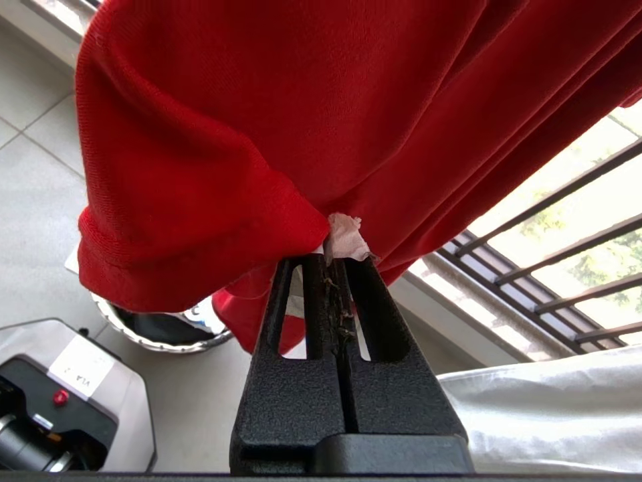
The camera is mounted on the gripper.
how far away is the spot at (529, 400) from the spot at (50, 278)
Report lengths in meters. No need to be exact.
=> 1.12
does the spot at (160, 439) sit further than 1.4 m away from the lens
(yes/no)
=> no
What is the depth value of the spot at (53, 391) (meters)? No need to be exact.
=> 0.81
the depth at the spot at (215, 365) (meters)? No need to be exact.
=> 1.12
